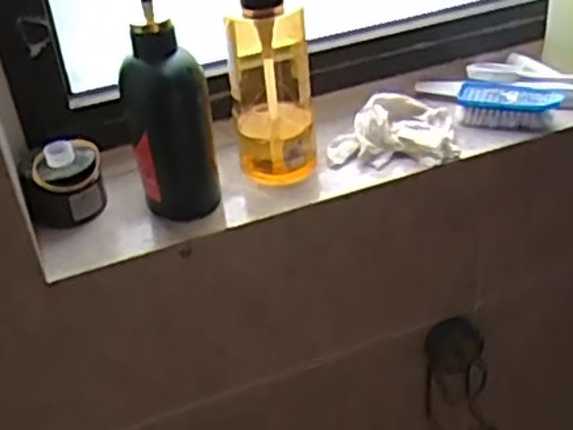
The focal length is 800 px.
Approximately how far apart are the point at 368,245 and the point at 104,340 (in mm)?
237

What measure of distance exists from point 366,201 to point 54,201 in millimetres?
261

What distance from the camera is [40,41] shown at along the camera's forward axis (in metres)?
0.658

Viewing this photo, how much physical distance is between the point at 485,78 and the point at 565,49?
0.558 ft

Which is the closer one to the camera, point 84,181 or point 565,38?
point 84,181

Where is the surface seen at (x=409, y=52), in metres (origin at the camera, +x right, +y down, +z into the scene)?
(0.124, -0.165, 0.811)

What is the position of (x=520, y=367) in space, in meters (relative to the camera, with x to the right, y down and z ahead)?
(0.286, 0.186, 0.974)

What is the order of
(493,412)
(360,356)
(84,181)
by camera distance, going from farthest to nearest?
(493,412) > (360,356) > (84,181)

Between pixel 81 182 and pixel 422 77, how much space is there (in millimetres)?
360

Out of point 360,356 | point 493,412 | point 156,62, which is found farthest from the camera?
point 493,412

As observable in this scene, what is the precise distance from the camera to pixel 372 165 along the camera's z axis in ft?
2.381

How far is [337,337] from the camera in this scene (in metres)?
0.749

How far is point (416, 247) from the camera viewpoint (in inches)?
28.60

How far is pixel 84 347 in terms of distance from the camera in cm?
66.7

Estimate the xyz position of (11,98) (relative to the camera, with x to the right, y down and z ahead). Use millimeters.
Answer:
(-231, -98, 675)

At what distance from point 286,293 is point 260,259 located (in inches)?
1.79

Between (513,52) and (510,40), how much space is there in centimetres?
2.7

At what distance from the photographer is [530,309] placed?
896mm

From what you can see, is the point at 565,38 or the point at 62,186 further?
the point at 565,38

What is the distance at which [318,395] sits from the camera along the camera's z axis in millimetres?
841

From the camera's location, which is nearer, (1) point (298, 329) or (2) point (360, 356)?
(1) point (298, 329)

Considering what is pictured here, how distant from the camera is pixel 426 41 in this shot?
81.4cm

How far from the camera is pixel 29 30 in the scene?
65.0 centimetres
